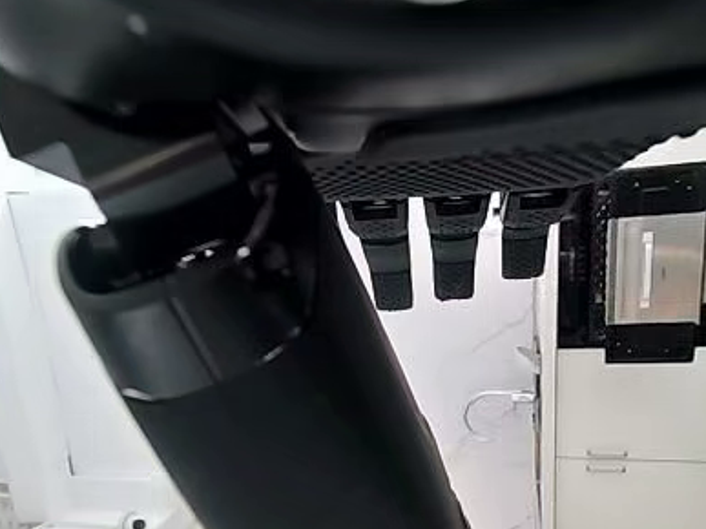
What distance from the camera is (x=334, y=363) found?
64 mm

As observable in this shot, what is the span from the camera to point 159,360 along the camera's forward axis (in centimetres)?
6.1

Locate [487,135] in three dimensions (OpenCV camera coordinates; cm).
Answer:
(1.5, -1.4, 6.1)

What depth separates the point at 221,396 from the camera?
0.062 m

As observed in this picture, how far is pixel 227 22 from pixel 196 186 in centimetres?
1.6

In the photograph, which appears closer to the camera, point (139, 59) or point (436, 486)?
point (139, 59)

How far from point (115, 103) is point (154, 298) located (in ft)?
0.061

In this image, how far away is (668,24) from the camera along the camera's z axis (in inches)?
1.97

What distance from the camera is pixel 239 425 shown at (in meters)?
0.063

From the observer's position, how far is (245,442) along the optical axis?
0.064 m

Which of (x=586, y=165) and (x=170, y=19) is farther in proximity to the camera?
(x=586, y=165)

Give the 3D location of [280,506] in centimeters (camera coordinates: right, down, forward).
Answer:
(-0.9, 3.1, 6.7)

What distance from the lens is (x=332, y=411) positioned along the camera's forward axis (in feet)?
0.211

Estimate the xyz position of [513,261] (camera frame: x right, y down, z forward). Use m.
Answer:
(0.048, -0.001, 0.162)

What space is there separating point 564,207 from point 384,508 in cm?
9.0

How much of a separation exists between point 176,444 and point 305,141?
0.126 ft

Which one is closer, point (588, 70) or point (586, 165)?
point (588, 70)

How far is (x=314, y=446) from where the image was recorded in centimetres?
6.5

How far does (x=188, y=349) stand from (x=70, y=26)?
1.20 inches

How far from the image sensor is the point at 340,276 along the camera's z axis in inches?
2.62
